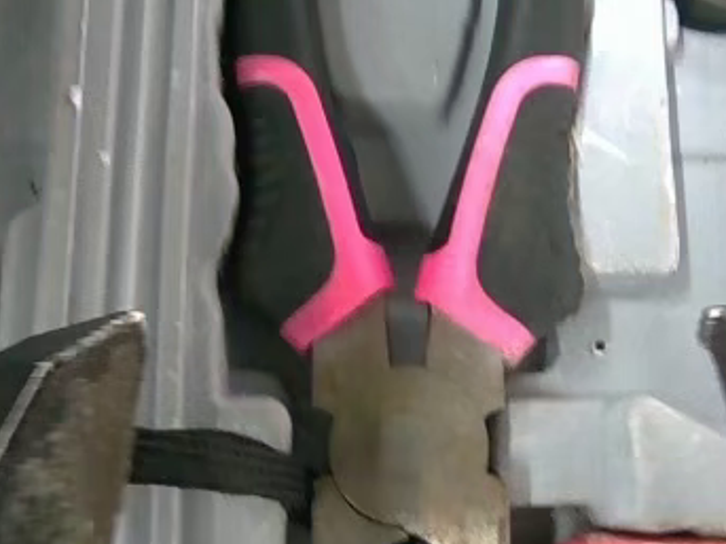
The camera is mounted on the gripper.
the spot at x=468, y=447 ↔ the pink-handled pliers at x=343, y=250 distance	1.2 in
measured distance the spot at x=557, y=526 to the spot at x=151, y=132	3.1 in
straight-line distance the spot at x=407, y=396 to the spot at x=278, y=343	0.8 in
